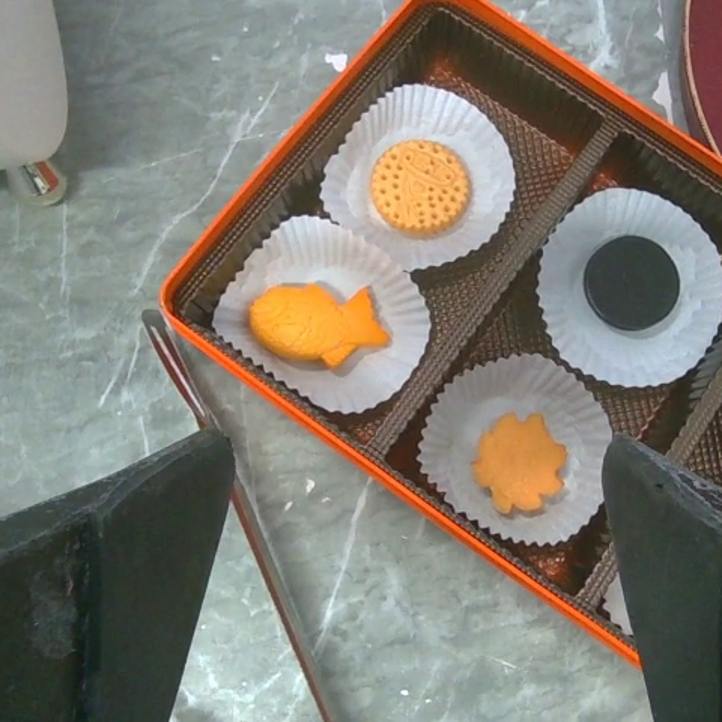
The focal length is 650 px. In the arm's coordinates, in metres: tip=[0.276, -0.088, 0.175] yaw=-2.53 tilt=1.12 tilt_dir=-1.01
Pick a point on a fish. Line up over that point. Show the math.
Fish: pixel (309, 327)
Spot straight below the gripper: (399, 472)
Error right in the picture ~ -0.041 m
Error up in the picture ~ 0.067 m
Picture right, in the arm's axes = (cos(yaw), sin(yaw)) = (cos(-2.53), sin(-2.53)) = (-0.819, -0.574)
Picture up, in the arm's axes = (-sin(yaw), cos(yaw)) = (0.574, -0.819)
Move = error right * picture right + error up * picture up = -0.041 * (-0.819, -0.574) + 0.067 * (0.574, -0.819) = (0.072, -0.031) m
Target = tip + move = (0.276, -0.088) + (0.072, -0.031) = (0.348, -0.119) m
Length of the move = sqrt(0.072**2 + (-0.031)**2) = 0.078 m
Lined up before moving (within 0.02 m)? 0.078 >= 0.02, so no
